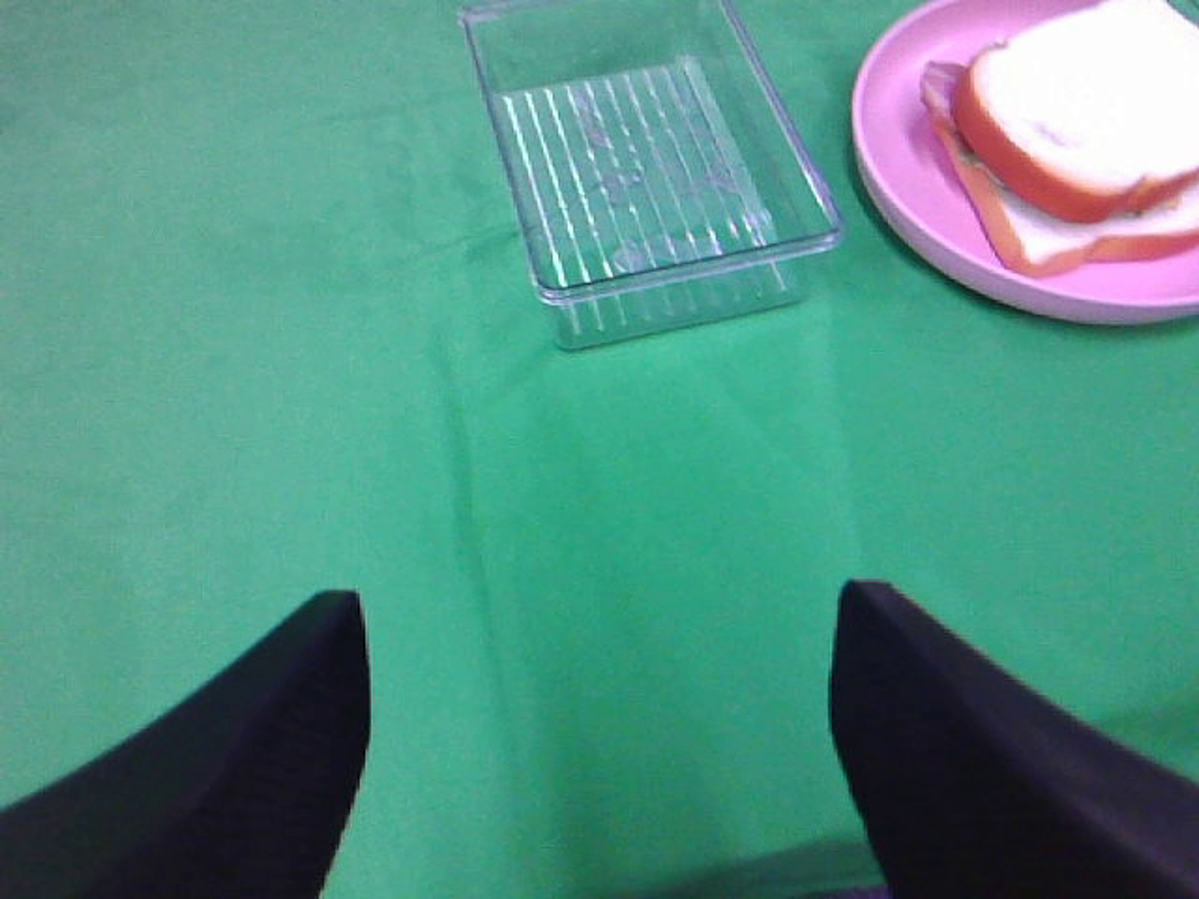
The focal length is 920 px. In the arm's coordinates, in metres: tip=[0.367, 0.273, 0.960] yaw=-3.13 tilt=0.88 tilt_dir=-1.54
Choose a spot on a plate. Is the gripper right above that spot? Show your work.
Plate: at (881, 132)
Where the gripper would land: (596, 825)
Offset right in the image ≈ 0.144 m
Offset up in the image ≈ 0.319 m
Image right, in the arm's axes = (cos(yaw), sin(yaw)) = (cos(-3.13), sin(-3.13)) = (-1.000, -0.012)
Image up, in the arm's axes = (-sin(yaw), cos(yaw)) = (0.012, -1.000)
Move = offset right * image right + offset up * image up = 0.144 * (-1.000, -0.012) + 0.319 * (0.012, -1.000) = (-0.140, -0.321) m
New position = tip + move = (0.367, 0.273) + (-0.140, -0.321) = (0.227, -0.048) m
Distance to move = sqrt((-0.140)^2 + (-0.321)^2) = 0.350 m
Lined up (within 0.02 m)? 0.350 >= 0.02, so no
